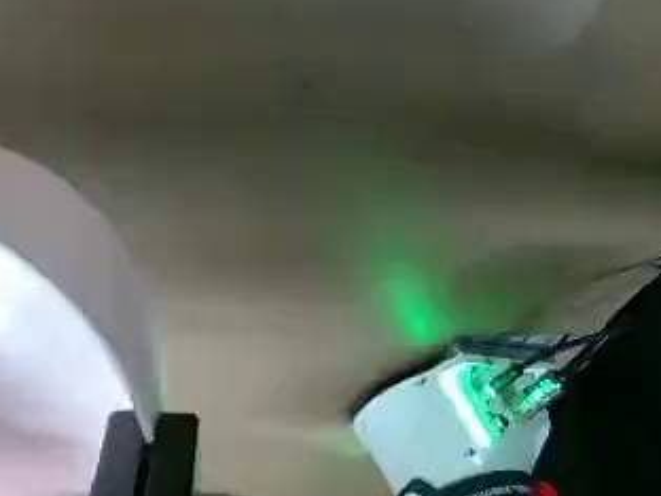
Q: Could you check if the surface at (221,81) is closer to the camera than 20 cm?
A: Nope.
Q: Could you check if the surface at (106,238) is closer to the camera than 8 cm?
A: Nope.
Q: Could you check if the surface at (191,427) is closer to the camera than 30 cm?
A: Yep.
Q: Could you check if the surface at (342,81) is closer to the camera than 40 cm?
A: Nope.
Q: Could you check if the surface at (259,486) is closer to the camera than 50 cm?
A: Nope.
